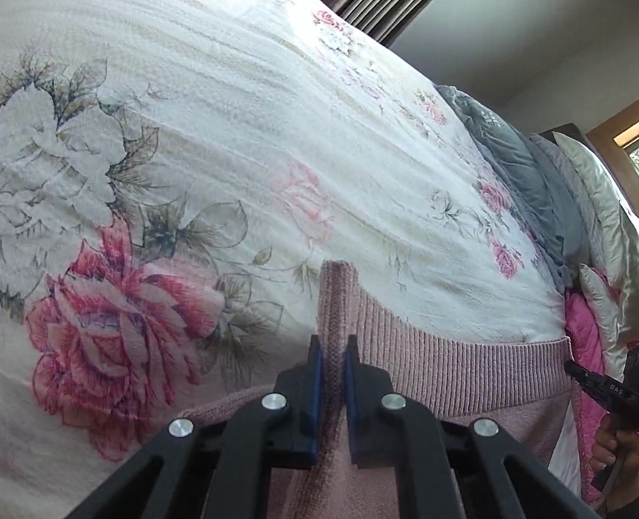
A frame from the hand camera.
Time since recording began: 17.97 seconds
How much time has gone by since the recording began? 17.97 seconds
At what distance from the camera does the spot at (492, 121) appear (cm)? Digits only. 84.1
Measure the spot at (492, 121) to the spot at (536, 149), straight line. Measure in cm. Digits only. 25.4
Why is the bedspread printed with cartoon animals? The bedspread is actually printed with flowers and leaves, not cartoon animals.
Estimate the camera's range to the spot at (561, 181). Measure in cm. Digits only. 79.5
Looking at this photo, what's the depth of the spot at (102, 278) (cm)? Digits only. 12.9
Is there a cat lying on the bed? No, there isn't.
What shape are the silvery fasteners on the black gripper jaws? The silvery fasteners are round.
